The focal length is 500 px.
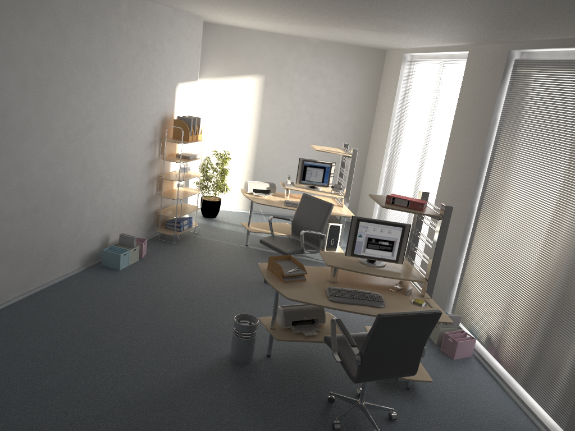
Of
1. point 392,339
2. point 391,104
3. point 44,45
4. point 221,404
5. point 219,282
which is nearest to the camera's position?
point 392,339

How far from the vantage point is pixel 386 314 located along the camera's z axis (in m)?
3.17

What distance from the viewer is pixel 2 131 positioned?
422 centimetres

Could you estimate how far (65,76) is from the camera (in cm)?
476

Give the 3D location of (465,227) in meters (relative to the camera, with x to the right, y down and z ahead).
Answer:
(1.92, 0.12, 5.36)

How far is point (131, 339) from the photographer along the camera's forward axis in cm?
439

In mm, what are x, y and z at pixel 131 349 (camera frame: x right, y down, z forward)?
(-1329, 1143, 4233)

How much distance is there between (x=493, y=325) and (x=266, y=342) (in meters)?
2.20

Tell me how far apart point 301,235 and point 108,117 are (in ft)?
8.19

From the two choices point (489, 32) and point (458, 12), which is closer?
point (458, 12)

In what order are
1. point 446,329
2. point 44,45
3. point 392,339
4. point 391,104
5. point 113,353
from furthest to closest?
1. point 391,104
2. point 446,329
3. point 44,45
4. point 113,353
5. point 392,339

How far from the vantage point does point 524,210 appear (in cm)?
453

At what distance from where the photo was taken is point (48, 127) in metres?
4.69

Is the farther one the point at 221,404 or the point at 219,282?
the point at 219,282

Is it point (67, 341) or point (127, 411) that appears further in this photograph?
point (67, 341)

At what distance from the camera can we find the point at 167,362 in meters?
4.13

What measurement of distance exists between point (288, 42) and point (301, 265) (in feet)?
15.9

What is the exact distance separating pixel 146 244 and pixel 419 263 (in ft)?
11.6

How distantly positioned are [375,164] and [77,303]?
5.20 m

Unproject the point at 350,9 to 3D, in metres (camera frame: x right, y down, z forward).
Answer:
(0.52, -1.70, 4.11)

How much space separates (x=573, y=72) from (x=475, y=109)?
1.34 m

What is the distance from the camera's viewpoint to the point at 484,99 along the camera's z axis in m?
5.21

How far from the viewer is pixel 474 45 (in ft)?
18.0
